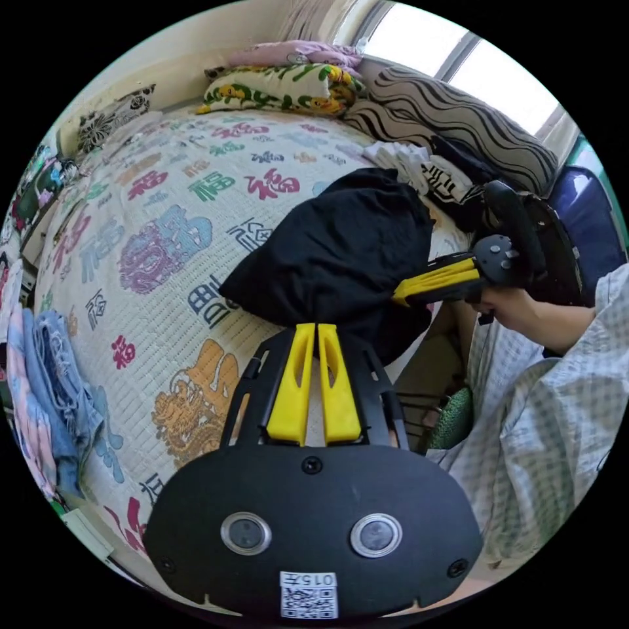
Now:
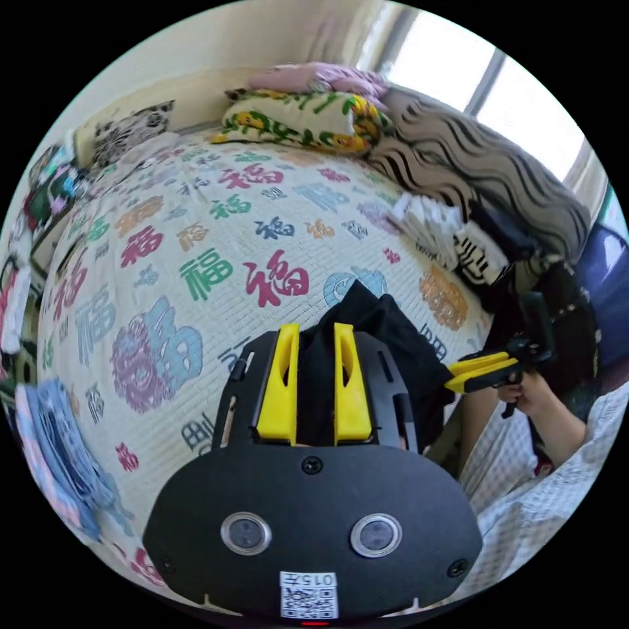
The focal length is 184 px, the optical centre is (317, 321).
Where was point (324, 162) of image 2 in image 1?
[304, 120]
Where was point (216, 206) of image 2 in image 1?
[214, 149]
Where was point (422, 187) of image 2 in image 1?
[394, 138]
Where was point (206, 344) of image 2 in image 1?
[215, 225]
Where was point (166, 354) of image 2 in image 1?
[178, 238]
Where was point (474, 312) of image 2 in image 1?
[448, 225]
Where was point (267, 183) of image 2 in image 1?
[256, 133]
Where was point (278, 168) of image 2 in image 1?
[263, 124]
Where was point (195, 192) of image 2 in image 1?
[192, 144]
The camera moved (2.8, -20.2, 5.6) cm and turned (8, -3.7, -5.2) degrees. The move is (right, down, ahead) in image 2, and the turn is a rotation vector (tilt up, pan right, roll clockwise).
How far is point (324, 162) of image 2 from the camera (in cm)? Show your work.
In image 1: (304, 120)
Lens distortion: too large to triangulate
Depth by eye ≈ 71.6 cm
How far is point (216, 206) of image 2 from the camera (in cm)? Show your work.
In image 1: (214, 149)
Lens distortion: too large to triangulate
Depth by eye ≈ 42.7 cm
